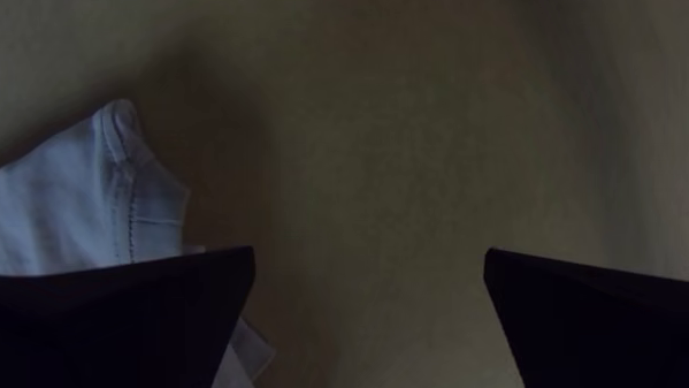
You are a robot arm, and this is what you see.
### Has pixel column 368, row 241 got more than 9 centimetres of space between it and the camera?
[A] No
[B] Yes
[B] Yes

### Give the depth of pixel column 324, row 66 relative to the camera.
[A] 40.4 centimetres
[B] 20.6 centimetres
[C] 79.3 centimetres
[B] 20.6 centimetres

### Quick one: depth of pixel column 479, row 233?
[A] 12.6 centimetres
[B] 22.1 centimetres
[B] 22.1 centimetres

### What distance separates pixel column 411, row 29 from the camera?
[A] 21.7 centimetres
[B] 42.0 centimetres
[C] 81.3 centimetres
[A] 21.7 centimetres

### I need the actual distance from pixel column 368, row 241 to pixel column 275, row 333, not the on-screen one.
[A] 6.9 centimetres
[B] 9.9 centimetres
[A] 6.9 centimetres

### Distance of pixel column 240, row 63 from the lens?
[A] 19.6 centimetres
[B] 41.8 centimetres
[A] 19.6 centimetres

